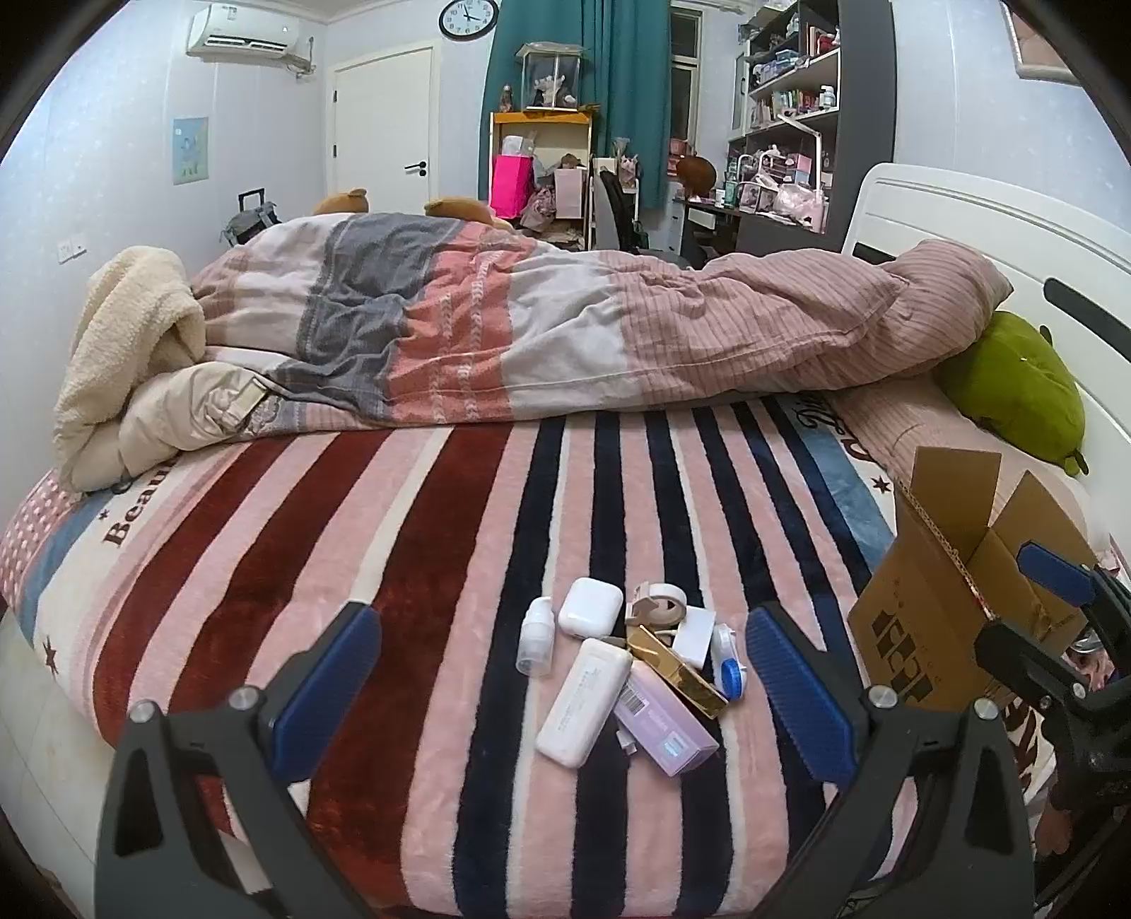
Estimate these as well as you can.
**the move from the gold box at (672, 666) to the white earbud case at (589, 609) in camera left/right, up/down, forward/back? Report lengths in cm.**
Left 5.8cm / up 3.6cm / forward 3.7cm.

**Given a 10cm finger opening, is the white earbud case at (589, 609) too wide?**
No.

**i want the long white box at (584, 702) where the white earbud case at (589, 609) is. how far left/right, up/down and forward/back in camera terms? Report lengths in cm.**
Right 0.7cm / up 3.8cm / forward 8.0cm.

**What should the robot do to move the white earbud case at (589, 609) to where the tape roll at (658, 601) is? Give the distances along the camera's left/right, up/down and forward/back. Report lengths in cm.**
Right 5.2cm / up 0.6cm / back 0.7cm.

